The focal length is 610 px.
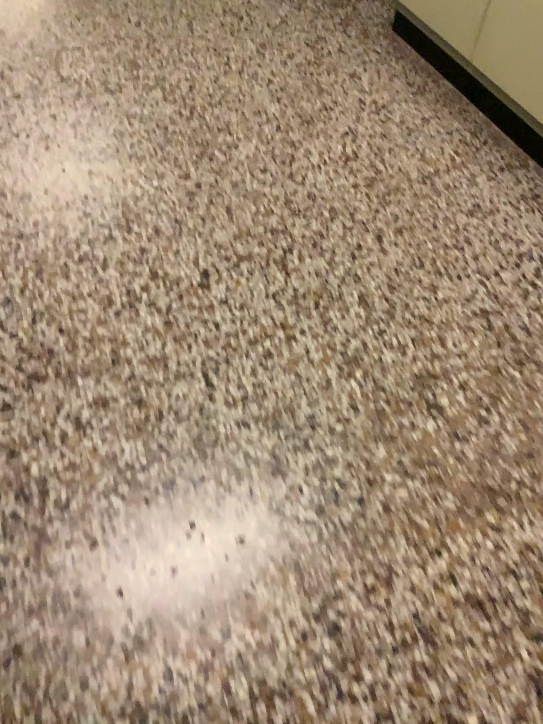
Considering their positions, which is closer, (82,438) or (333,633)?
(333,633)

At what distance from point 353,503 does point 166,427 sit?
1.47 feet

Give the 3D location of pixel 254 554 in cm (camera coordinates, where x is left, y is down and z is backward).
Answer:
(3, 40, -120)

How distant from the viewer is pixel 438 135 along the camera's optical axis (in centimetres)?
223

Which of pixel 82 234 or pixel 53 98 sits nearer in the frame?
pixel 82 234

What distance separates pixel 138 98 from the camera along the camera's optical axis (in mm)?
2268

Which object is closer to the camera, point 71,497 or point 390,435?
point 71,497

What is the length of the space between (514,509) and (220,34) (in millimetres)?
2298

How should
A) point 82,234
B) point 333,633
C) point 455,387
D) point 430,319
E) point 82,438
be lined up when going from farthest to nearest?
point 82,234
point 430,319
point 455,387
point 82,438
point 333,633

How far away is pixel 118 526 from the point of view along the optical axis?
123 centimetres

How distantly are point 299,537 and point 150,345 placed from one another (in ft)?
2.01

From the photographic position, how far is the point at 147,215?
1.85 metres

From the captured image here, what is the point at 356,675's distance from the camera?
1074 millimetres

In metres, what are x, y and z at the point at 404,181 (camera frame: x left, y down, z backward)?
(-0.45, -0.58, -2.04)

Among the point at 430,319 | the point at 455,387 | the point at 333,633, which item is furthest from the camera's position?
the point at 430,319

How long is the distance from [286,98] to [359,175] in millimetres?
535

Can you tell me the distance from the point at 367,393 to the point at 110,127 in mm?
1377

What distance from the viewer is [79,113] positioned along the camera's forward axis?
219cm

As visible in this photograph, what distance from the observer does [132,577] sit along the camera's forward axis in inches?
45.8

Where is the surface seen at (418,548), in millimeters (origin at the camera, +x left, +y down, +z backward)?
(-302, 395, -1232)

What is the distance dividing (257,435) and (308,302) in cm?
44

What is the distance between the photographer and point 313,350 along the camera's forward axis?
155 cm

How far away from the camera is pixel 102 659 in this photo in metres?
1.07
